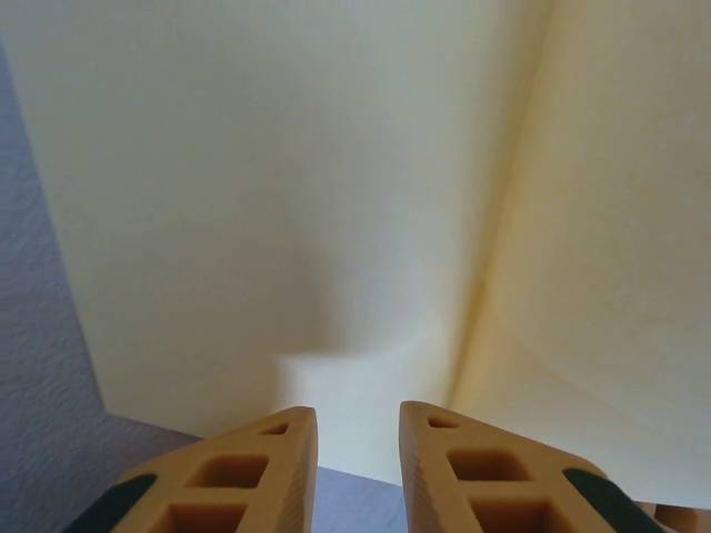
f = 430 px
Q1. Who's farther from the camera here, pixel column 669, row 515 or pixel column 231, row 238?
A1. pixel column 669, row 515

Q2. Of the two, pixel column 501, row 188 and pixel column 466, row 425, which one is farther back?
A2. pixel column 501, row 188

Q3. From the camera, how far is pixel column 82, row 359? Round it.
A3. 3 inches

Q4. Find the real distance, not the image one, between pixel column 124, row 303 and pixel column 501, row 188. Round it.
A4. 4 inches

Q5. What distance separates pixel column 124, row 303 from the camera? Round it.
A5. 3 inches

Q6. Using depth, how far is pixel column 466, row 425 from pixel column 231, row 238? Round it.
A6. 2 inches

